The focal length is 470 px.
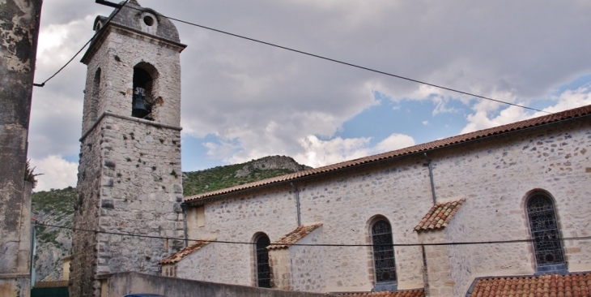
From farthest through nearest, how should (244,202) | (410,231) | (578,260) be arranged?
(244,202), (410,231), (578,260)

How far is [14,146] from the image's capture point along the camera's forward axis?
4.79m

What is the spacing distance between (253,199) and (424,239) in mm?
7101

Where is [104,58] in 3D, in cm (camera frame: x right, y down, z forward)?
(-704, -332, 1714)

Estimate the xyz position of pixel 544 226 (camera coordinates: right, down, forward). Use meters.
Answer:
(5.94, 1.87, 11.12)

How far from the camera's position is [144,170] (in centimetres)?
1669

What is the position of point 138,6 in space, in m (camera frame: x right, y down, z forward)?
(-6.12, -5.53, 18.12)

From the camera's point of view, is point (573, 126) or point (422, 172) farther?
point (422, 172)

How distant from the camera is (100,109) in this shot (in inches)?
667

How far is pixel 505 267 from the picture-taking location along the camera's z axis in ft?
37.1

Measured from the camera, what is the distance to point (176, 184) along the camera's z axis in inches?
691

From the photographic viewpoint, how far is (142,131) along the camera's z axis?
17000 millimetres

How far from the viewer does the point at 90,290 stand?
48.9 ft

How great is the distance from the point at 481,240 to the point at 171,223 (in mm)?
10698

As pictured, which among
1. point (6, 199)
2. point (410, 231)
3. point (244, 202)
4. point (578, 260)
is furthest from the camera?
point (244, 202)

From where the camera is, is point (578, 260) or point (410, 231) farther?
point (410, 231)

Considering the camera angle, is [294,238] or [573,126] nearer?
[573,126]

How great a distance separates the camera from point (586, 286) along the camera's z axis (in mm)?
9734

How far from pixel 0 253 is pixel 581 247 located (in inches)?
437

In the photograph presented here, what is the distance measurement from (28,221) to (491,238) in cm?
1023

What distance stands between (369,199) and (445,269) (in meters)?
3.56

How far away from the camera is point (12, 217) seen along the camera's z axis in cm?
469

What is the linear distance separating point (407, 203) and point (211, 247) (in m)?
7.56
